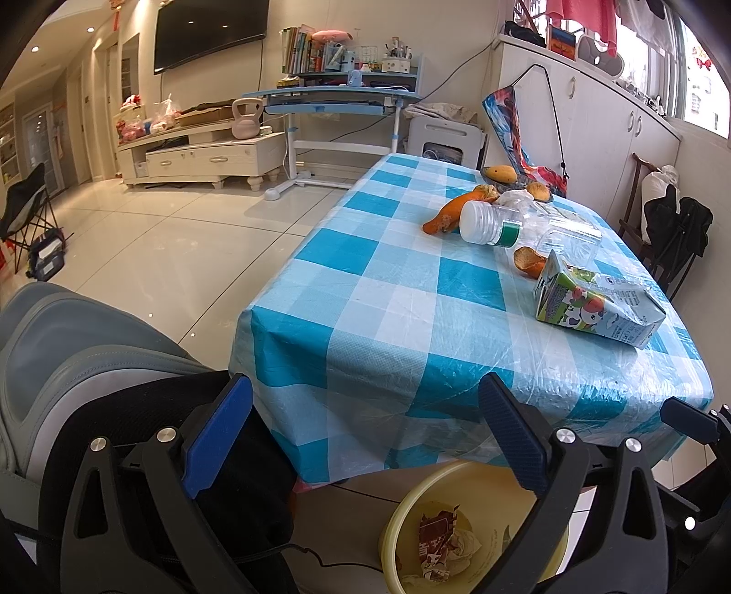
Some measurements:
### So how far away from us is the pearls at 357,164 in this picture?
can't see any pearls

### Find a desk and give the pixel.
338,100

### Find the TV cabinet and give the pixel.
200,155

